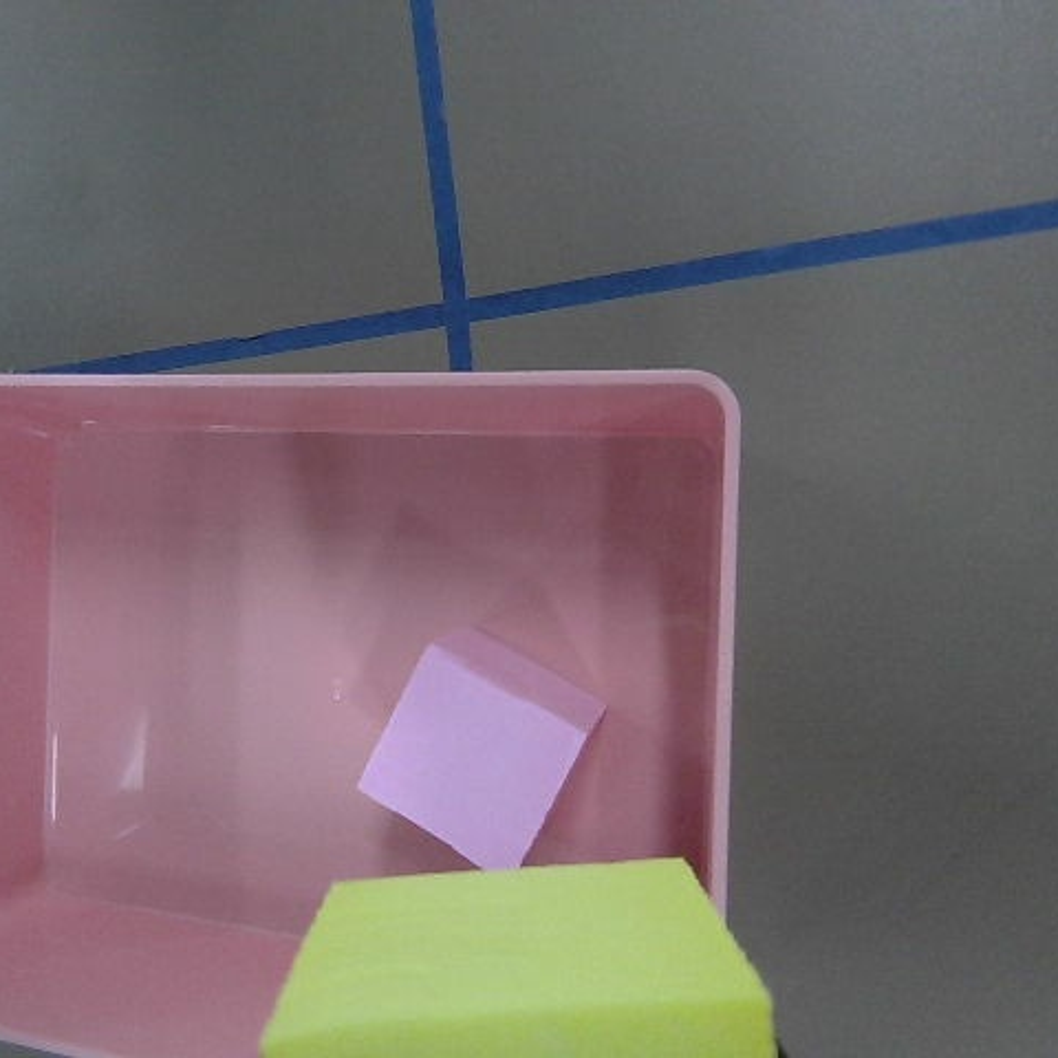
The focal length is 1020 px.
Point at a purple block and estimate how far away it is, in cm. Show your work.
Pixel: (481, 743)
Opposite edges: (433, 832), (525, 658)
Size in the image = sqrt((525 - 433)^2 + (832 - 658)^2) = 197 px
Real size: about 7.5 cm
Distance = focal length * real size / size in the image = 1020 * 7.5 / 197 = 38.8 cm
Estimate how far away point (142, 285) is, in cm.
47.2
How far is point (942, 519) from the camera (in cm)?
36.8
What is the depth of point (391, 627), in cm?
43.1
